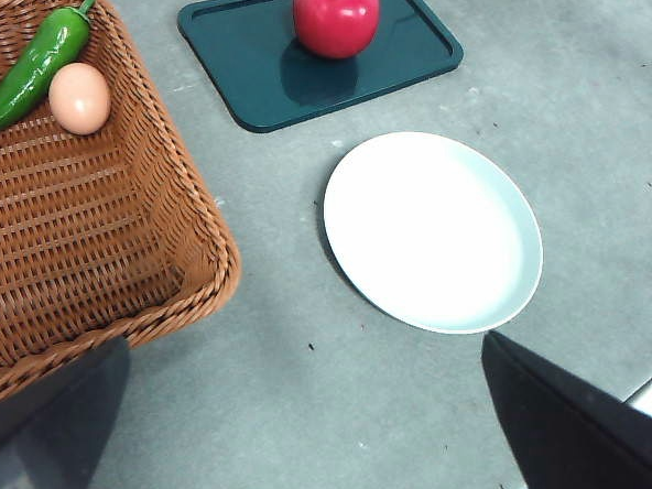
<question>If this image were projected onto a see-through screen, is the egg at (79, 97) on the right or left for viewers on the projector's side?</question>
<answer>Left.</answer>
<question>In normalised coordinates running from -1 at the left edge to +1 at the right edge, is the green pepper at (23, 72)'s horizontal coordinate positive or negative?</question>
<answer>Negative.</answer>
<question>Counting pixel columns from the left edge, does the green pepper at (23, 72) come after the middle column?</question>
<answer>No.</answer>
